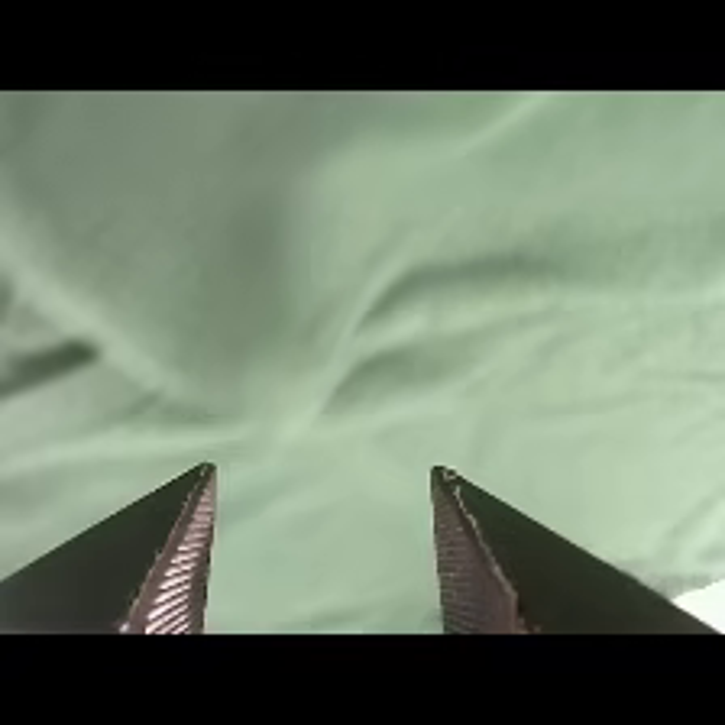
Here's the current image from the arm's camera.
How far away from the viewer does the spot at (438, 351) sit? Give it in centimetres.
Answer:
Depth: 23.6 centimetres.
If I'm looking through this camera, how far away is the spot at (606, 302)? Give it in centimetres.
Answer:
About 24.5 centimetres from the camera.
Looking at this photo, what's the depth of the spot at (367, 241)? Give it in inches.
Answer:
Depth: 7.7 inches.
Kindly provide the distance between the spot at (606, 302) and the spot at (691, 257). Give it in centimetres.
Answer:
They're about 2.9 centimetres apart.
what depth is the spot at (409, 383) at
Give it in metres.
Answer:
Maybe 0.243 metres.
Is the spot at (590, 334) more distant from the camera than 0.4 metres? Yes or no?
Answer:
no
